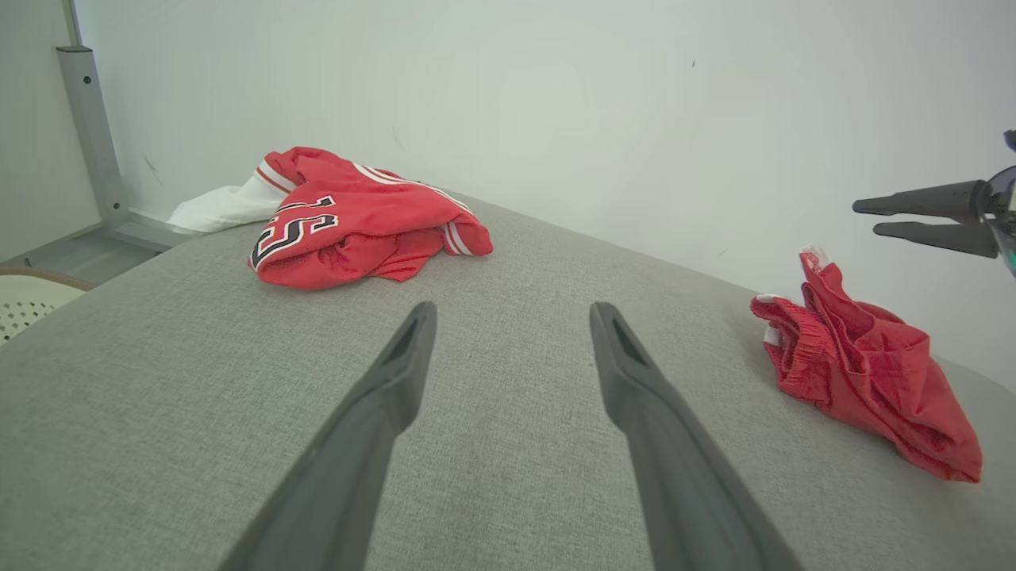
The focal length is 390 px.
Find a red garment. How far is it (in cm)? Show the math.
Pixel: (361, 223)
Edges: (273, 215), (487, 233)
Size in pixels = √((487 − 273)² + (233 − 215)²) = 215 px
Real size ≈ 16.1 cm
Depth = focal length × real size ÷ size in pixels = 390 × 16.1 ÷ 215 = 29.2 cm
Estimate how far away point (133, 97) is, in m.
0.637
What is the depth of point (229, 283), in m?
0.270
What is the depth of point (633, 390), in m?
0.075
